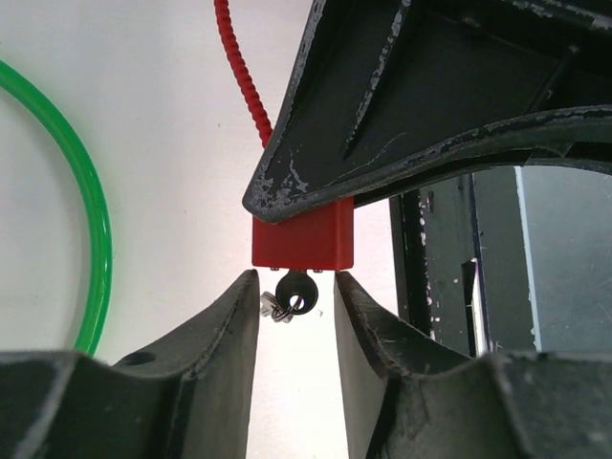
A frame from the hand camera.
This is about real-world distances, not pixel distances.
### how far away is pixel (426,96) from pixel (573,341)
408 millimeters.

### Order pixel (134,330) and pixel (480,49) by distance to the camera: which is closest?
Pixel (480,49).

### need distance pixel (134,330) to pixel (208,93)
167 millimeters.

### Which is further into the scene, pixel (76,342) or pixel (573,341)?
Pixel (573,341).

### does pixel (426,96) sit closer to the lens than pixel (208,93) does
Yes.

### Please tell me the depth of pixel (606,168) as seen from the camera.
126 millimeters.

